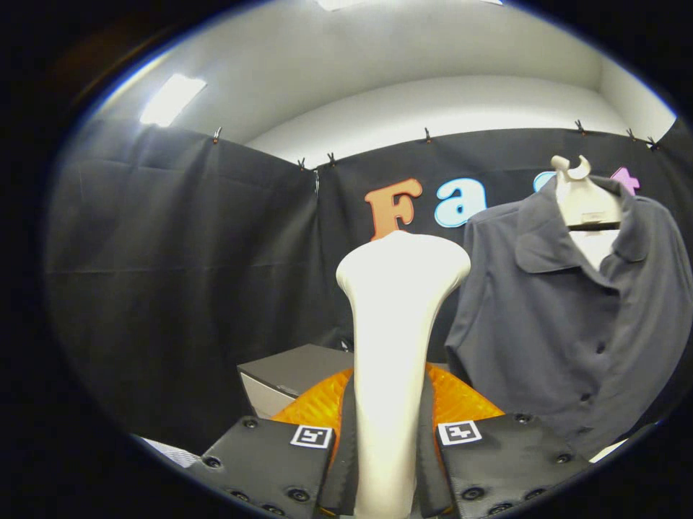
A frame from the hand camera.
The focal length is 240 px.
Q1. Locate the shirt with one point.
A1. (568, 317)

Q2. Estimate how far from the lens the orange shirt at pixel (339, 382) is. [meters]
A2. not visible

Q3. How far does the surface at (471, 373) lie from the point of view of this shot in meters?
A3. 0.235 m

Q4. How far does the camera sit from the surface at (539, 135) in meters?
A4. 0.691 m

